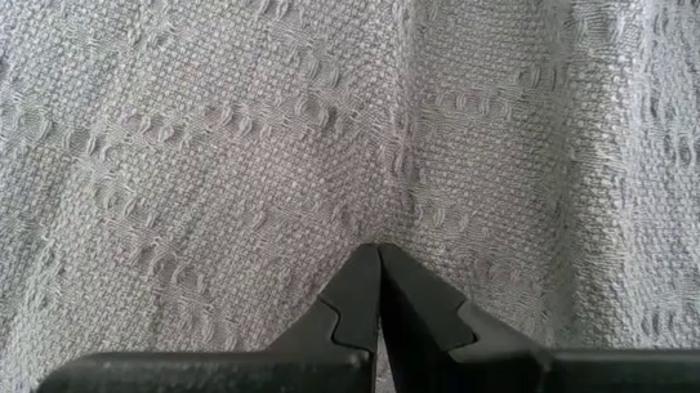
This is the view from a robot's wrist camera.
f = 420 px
<question>If I'm looking through this camera, how far away is pixel (509, 178), in cm? A rough figure will do. Answer in JSON.</question>
<answer>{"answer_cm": 11}</answer>
<question>What's the spatial distance between pixel (413, 187) and pixel (9, 321), in cm? A rough figure will do. Answer in JSON.</question>
<answer>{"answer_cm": 11}</answer>
<question>Please tell me the depth of pixel (9, 321) as seen from the camera. Measure in cm. A rough figure will do. Answer in JSON.</question>
<answer>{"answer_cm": 11}</answer>
<question>Now find how far pixel (631, 124) is from pixel (282, 245). Measure in cm. A rough figure will do. Answer in JSON.</question>
<answer>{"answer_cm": 9}</answer>
<question>Give me the depth of pixel (631, 124). Measure in cm. A rough figure will do. Answer in JSON.</question>
<answer>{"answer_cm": 11}</answer>
<question>please estimate depth for pixel (570, 38)
Measure in cm. A rough figure will do. Answer in JSON.</question>
<answer>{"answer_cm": 11}</answer>
